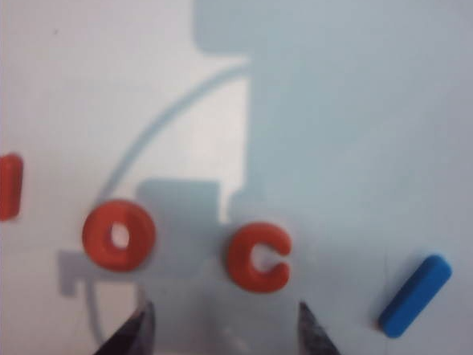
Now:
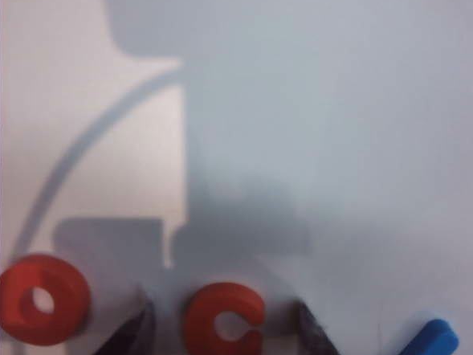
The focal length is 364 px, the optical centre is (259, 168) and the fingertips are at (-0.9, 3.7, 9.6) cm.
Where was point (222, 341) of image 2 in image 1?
[256, 271]
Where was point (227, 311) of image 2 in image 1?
[261, 242]
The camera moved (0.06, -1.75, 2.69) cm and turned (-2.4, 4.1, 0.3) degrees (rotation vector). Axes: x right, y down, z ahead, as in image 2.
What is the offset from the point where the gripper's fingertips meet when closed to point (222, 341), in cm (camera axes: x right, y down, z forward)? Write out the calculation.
Same point in image 1: (256, 271)
Lens distortion: small
Corrected for the turn = (256, 271) rotated by (2.4, -4.1, -0.3) degrees = (231, 255)
Shift in y = 255 - 341 = -86 px
Pixels from centre = 255 - 168 = 87 px
Depth = (focal length · move down - pixels from centre · move ahead) / shift = (364 · (-1.75) - 87 · 2.69) / (-86) = (-637 - 234.03) / (-86) = -871.03 / (-86) = 10.1 cm
Right of the camera = (x - centre x) · depth / focal length = (222 - 259) · 10.1 / 364 = -1.0 cm
Down from the camera = (y - centre y) · depth / focal length = (341 - 168) · 10.1 / 364 = 4.8 cm
From the fingertips = (right, down, depth) - fingertips = (-1.0, 4.8, 10.1) - (-0.9, 3.7, 9.6) = (-0.1, 1.1, 0.5) cm
Is that point where the fingertips would close? maybe
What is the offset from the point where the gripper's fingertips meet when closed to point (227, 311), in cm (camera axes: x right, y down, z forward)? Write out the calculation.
Same point in image 1: (261, 242)
Lens distortion: small
Corrected for the turn = (261, 242) rotated by (2.4, -4.1, -0.3) degrees = (235, 226)
Shift in y = 226 - 311 = -85 px
Pixels from centre = 226 - 168 = 58 px
Depth = (focal length · move down - pixels from centre · move ahead) / shift = (364 · (-1.75) - 58 · 2.69) / (-85) = (-637 - 156.02) / (-85) = -793.02 / (-85) = 9.3 cm
Right of the camera = (x - centre x) · depth / focal length = (227 - 259) · 9.3 / 364 = -0.8 cm
Down from the camera = (y - centre y) · depth / focal length = (311 - 168) · 9.3 / 364 = 3.7 cm
From the fingertips = (right, down, depth) - fingertips = (-0.8, 3.7, 9.3) - (-0.9, 3.7, 9.6) = (0.1, 0.0, -0.3) cm
Is that point where the fingertips would close? yes
